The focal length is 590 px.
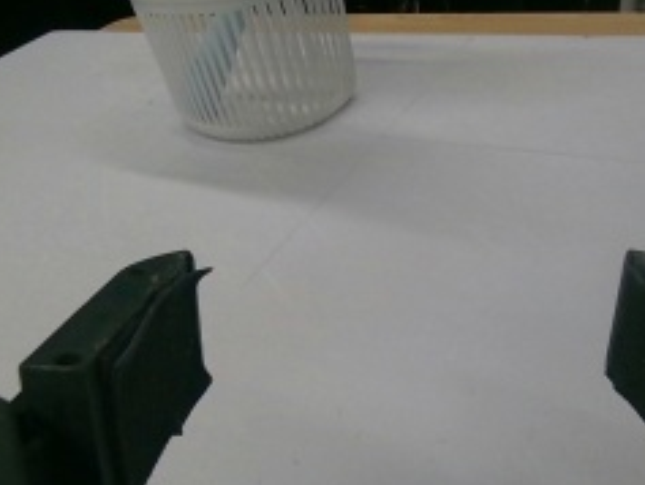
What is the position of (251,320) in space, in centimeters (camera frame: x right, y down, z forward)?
(-2.9, 3.2, 24.4)

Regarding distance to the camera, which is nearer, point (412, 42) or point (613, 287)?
point (613, 287)

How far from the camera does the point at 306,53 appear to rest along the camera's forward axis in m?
0.344

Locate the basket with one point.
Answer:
[249, 47]

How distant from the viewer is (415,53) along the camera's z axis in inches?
16.97

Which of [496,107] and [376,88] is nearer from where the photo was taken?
[496,107]

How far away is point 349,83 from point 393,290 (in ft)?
0.596

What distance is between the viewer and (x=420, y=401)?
0.194 m

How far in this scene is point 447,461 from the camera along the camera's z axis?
17.5 cm

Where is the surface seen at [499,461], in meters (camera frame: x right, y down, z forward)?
(0.053, 0.066, 0.171)

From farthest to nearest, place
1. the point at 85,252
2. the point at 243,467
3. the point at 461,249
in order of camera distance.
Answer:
the point at 85,252, the point at 461,249, the point at 243,467

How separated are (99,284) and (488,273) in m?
0.182

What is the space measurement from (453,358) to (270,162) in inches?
7.21

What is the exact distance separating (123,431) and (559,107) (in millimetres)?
314

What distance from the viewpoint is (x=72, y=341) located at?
7.3 centimetres

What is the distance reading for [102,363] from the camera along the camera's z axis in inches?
2.74

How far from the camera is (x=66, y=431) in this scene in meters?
0.069

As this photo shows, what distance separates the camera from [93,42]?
63.1cm
